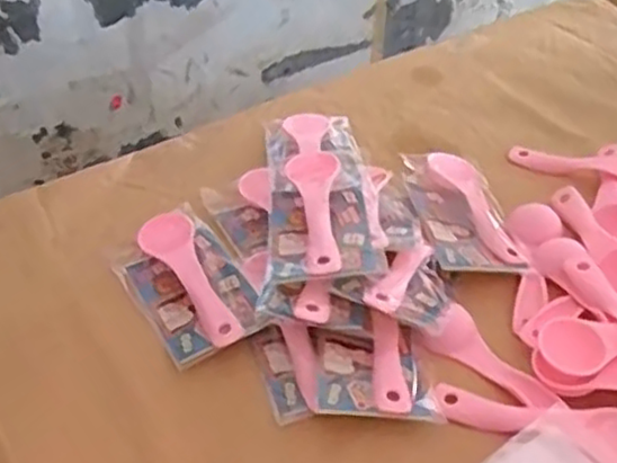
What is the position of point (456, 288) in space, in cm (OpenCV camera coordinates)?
(9.1, 3.5, 47.5)

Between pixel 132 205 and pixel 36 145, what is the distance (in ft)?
2.24

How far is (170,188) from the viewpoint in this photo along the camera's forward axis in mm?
535

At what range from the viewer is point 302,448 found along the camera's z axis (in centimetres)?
40.1

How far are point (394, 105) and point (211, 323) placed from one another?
0.889 feet

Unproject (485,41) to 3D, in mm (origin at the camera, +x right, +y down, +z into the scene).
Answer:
(164, -176, 706)

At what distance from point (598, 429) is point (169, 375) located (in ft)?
0.75

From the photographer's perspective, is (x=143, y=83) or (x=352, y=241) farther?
(x=143, y=83)

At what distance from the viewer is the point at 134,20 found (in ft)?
3.54

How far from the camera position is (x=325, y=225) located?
47.0 cm

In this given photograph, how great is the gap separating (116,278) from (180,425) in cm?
11.6

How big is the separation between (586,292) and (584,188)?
0.13m

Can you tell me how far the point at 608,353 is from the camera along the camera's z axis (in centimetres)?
41.8

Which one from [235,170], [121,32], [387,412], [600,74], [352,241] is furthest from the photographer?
[121,32]

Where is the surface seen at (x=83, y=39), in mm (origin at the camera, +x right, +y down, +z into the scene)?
(-315, -269, 1063)

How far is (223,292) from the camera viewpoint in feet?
1.54

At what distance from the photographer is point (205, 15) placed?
1137mm

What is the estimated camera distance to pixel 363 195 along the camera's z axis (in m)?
0.50

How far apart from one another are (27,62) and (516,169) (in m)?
0.74

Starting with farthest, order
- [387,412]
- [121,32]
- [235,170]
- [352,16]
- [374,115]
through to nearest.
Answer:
[352,16]
[121,32]
[374,115]
[235,170]
[387,412]

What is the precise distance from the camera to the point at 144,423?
1.345 feet

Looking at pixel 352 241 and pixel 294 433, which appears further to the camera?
pixel 352 241

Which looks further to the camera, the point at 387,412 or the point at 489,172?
the point at 489,172
